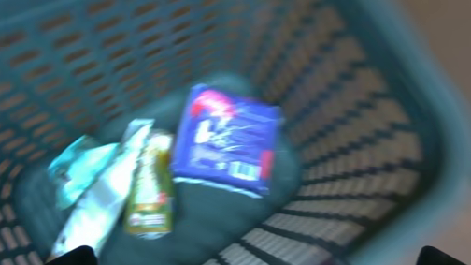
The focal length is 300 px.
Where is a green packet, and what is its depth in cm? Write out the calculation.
Location: (149, 213)
Endpoints: (147, 238), (153, 131)
Size in the image = √((153 − 147)² + (238 − 131)²) = 107 px
Physical size ≈ 13.4 cm
Distance from the camera = focal length × physical size / size in the image = 300 × 13.4 / 107 = 37.6 cm
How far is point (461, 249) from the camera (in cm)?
53.2
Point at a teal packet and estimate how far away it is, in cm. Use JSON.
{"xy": [79, 164], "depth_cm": 32.0}
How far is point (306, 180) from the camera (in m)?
0.447
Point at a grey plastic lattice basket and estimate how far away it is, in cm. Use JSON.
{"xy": [78, 58], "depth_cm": 28.2}
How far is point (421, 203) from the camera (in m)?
0.215
